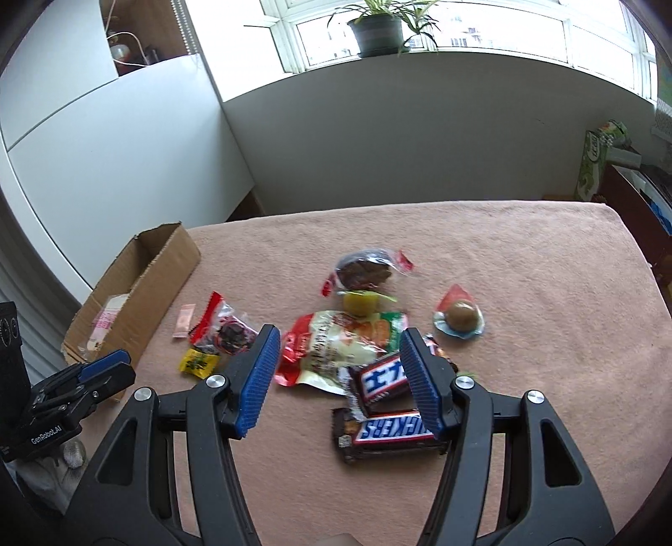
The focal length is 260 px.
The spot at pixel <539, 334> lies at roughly 15.2 cm from the camera.
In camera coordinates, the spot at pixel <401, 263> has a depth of 20.5 cm.
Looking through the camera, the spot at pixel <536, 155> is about 53.0 cm away.
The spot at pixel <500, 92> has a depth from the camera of 44.8 cm.
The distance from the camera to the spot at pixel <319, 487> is 12.1 cm.
